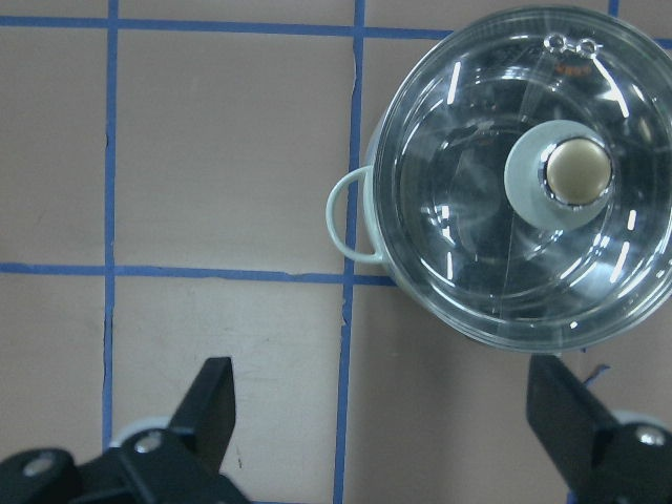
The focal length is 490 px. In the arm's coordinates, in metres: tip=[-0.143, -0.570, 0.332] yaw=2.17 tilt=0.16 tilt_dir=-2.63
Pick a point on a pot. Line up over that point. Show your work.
Pot: at (517, 172)
Going straight down, the gripper lands at: (359, 273)
Gap right in the image ~ 0.098 m
Gap up in the image ~ 0.080 m
Image right, in the arm's axes = (cos(yaw), sin(yaw)) = (cos(2.17), sin(2.17)) = (-0.564, 0.826)
Image up, in the arm's axes = (-sin(yaw), cos(yaw)) = (-0.826, -0.564)
Move = gap right * image right + gap up * image up = 0.098 * (-0.564, 0.826) + 0.080 * (-0.826, -0.564) = (-0.121, 0.036) m
Target = tip + move = (-0.143, -0.570) + (-0.121, 0.036) = (-0.264, -0.534) m
Length of the move = sqrt((-0.121)**2 + 0.036**2) = 0.126 m
Lined up already (within 0.02 m)? 0.126 >= 0.02, so no
